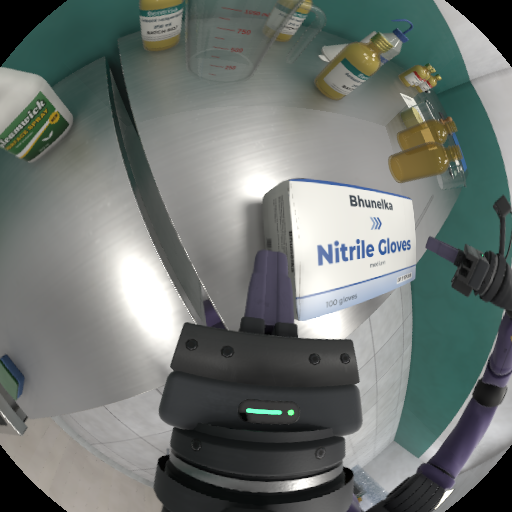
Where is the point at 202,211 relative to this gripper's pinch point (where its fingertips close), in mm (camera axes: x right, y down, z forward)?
(-64, -48, 56)

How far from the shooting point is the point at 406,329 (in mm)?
1823

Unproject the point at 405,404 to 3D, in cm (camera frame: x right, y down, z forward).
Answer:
(314.7, 312.6, 225.9)

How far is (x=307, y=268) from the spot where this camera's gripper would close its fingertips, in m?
0.038

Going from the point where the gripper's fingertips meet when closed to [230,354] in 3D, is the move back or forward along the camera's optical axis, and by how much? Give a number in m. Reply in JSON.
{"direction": "back", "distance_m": 0.071}

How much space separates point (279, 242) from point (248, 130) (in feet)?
0.470

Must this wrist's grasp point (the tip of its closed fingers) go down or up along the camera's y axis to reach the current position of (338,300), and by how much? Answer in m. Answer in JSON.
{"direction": "down", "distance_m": 0.038}

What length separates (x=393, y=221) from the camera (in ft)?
0.613

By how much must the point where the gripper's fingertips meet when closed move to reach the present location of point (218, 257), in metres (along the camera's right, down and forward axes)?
(-0.048, -0.001, 0.063)

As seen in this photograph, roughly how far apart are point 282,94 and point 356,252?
0.785ft

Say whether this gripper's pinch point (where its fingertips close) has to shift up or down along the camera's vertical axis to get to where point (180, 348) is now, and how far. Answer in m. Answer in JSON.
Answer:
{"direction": "down", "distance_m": 0.030}

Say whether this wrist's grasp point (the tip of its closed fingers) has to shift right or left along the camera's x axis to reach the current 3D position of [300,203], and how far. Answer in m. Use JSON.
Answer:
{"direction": "right", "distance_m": 0.026}

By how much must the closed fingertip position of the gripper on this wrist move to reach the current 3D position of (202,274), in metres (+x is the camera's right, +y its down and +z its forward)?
(-0.064, 0.016, 0.059)

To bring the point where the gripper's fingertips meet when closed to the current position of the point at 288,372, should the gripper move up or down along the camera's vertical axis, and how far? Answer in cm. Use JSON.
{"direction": "down", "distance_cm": 3.7}

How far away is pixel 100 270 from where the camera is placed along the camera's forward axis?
0.585 ft

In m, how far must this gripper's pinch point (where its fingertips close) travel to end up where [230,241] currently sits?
0.077

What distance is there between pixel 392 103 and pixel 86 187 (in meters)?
0.672

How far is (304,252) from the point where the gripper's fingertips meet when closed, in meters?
0.035

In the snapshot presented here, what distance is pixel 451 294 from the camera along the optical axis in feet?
4.004

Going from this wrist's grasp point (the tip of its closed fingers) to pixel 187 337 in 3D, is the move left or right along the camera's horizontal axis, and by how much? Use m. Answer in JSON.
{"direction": "left", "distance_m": 0.034}
